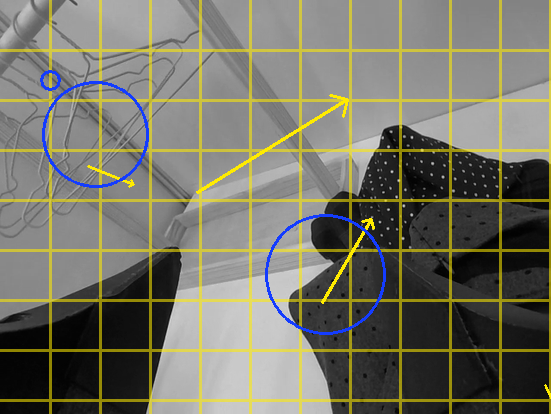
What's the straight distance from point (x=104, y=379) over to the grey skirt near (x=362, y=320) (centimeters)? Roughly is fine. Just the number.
30
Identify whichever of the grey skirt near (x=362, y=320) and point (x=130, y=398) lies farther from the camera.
grey skirt near (x=362, y=320)
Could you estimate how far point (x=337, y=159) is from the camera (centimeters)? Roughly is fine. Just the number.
73
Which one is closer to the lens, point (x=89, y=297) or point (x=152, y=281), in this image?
point (x=89, y=297)
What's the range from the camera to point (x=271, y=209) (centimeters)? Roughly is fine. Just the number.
84
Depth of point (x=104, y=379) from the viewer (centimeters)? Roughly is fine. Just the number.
8
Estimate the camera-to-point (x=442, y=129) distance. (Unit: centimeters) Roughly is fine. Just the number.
69
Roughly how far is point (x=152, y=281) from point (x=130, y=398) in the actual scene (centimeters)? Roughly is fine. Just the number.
4
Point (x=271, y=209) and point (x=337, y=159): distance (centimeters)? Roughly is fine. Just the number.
21
